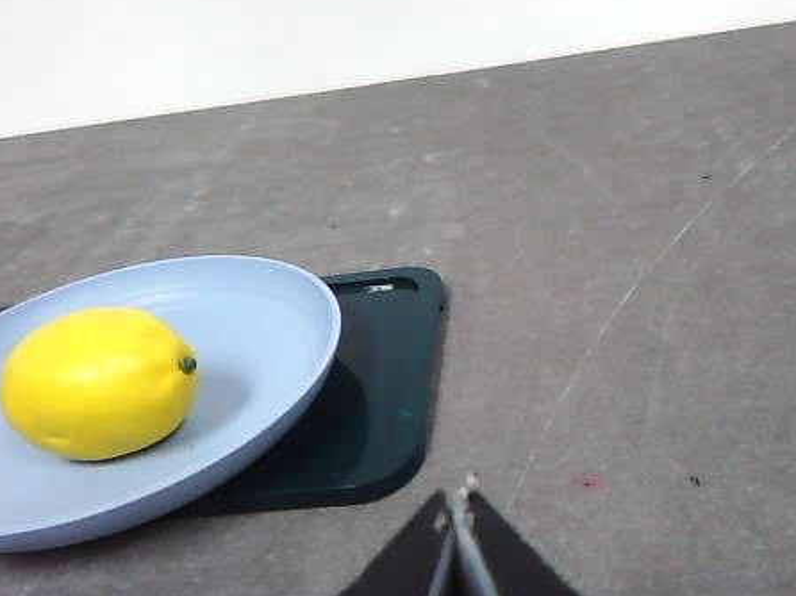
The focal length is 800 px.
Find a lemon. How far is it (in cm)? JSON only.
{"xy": [97, 384], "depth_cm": 29.9}
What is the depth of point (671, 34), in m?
0.703
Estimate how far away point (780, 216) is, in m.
0.418
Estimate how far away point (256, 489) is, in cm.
30.2
